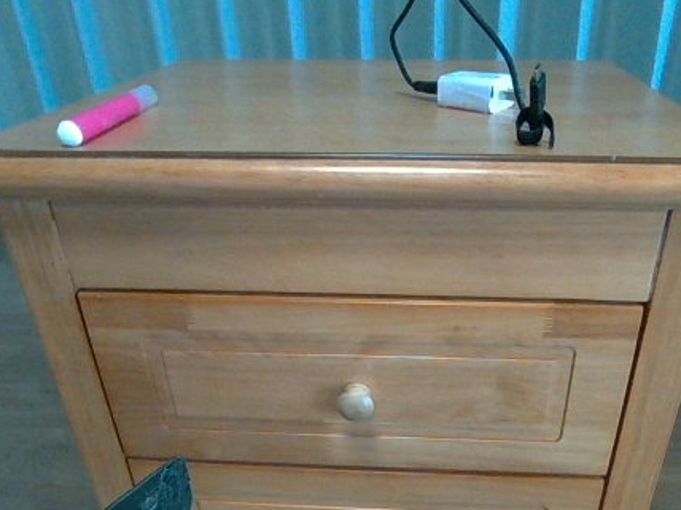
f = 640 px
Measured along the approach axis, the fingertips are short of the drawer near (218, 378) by 11.6 in.
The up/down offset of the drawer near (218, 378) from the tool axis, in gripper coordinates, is 7.2 in down.
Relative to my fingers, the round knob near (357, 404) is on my left.
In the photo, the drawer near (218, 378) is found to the left of the gripper.
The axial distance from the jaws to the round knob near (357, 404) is 10.6 in.
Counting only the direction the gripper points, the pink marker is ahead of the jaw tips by 12.8 in.
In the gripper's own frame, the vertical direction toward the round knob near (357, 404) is down.
